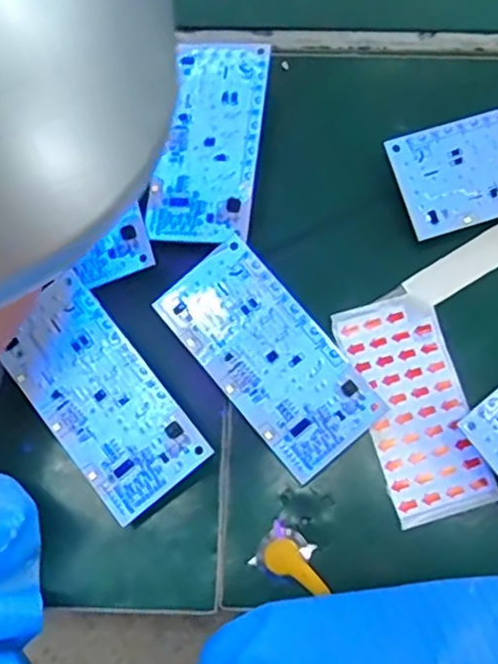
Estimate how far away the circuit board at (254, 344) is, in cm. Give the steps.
Endpoints: (196, 266), (347, 448)
Real span ~ 11.4 cm
Span in pixels = sqrt((347 - 196)**2 + (448 - 266)**2) = 236 px
Focal length ~ 700 px
Distance from the camera = focal length * real span / span in pixels = 700 * 11.4 / 236 = 33.8 cm
